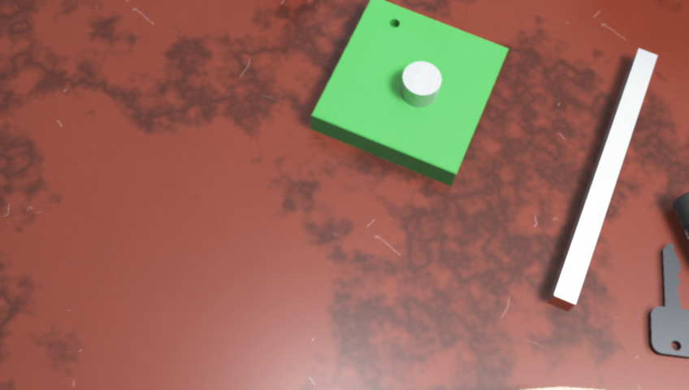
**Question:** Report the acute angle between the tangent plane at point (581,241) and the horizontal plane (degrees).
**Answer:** around 0 deg

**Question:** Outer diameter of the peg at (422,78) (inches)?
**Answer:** around 0.6 inches

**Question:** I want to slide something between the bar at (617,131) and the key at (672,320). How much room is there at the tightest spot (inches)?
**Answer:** around 1.1 inches

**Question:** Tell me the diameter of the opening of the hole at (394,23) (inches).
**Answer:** around 0.2 inches

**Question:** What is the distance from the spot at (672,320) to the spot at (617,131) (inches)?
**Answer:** around 3.3 inches

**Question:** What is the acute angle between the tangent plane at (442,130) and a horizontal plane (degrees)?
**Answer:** around 0 deg

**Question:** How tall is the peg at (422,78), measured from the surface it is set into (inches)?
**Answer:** around 0.4 inches

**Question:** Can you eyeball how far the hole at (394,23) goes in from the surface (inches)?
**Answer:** around 0.2 inches

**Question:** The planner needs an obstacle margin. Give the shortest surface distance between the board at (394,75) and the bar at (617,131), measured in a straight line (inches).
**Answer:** around 2.1 inches

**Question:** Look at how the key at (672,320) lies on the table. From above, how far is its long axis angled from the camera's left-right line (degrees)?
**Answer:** around 84 deg

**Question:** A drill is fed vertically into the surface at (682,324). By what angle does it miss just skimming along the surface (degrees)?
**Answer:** around 90 deg

